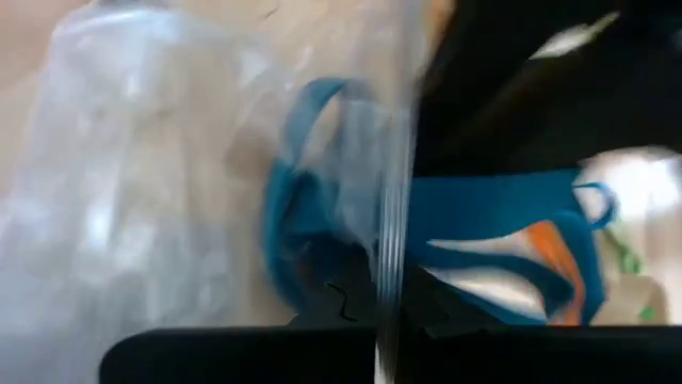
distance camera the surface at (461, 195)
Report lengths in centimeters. 15.5 cm
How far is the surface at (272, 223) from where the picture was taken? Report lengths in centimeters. 11.2 cm
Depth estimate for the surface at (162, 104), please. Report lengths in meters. 0.107 m
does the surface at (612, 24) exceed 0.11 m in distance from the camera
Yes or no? no
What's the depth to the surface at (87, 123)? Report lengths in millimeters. 95 mm
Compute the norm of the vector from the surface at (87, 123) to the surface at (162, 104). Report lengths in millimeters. 21 mm
